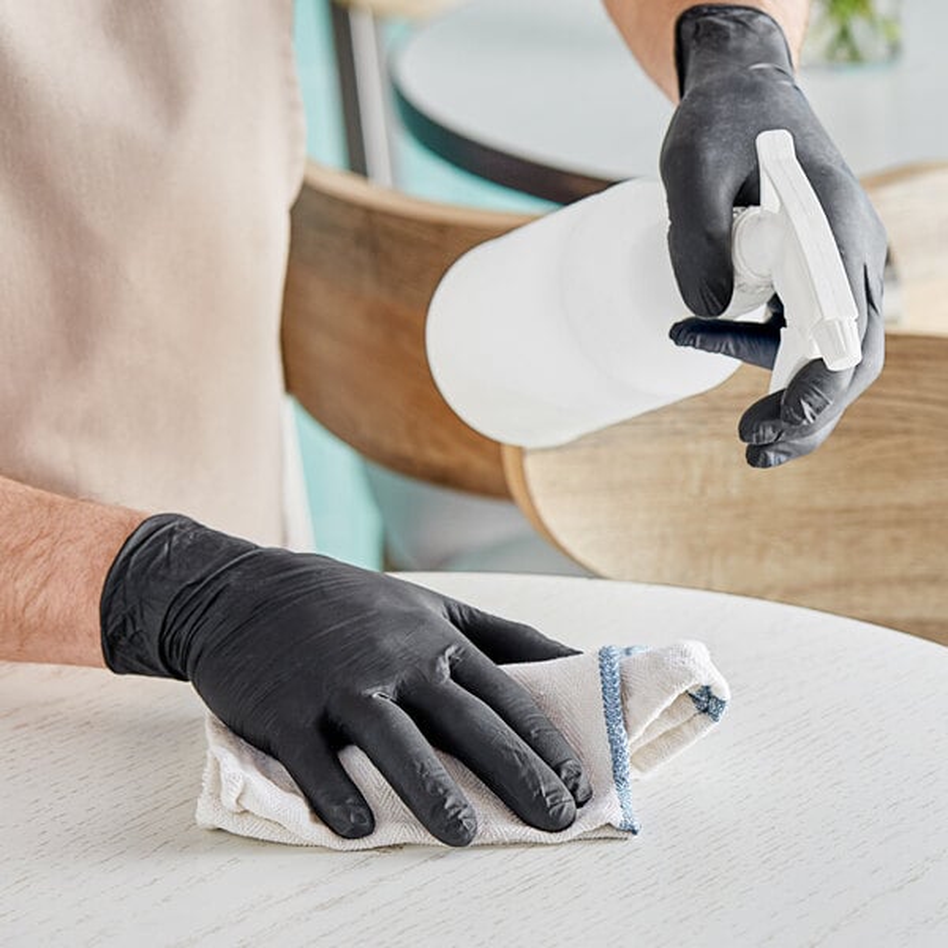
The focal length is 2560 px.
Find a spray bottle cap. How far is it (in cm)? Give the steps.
Position in the image: (795, 266)
Edges: (763, 133), (830, 367)
Size in pixels = √((830 - 763)² + (367 - 133)²) = 243 px
Actual size ≈ 10.7 cm
Depth = focal length · actual size / size in pixels = 2560 · 10.7 / 243 = 112.7 cm
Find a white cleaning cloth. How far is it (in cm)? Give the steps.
Position in the image: (571, 694)
Edges: (201, 822), (727, 699)
Size in pixels = √((727 - 201)² + (822 - 699)²) = 540 px
Actual size ≈ 23.5 cm
Depth = focal length · actual size / size in pixels = 2560 · 23.5 / 540 = 111.4 cm
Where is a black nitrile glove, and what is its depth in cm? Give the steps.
Position in the image: (343, 675)
Edges: (111, 571), (590, 789)
Size in pixels = √((590 - 111)² + (789 - 571)²) = 526 px
Actual size ≈ 23.1 cm
Depth = focal length · actual size / size in pixels = 2560 · 23.1 / 526 = 112.4 cm
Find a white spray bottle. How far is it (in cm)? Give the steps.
Position in the image: (620, 308)
Edges: (430, 362), (838, 252)
Size in pixels = √((838 - 430)² + (362 - 252)²) = 423 px
Actual size ≈ 20.8 cm
Depth = focal length · actual size / size in pixels = 2560 · 20.8 / 423 = 125.9 cm
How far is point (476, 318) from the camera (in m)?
1.33
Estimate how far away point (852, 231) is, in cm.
124.3
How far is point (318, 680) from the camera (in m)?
1.11
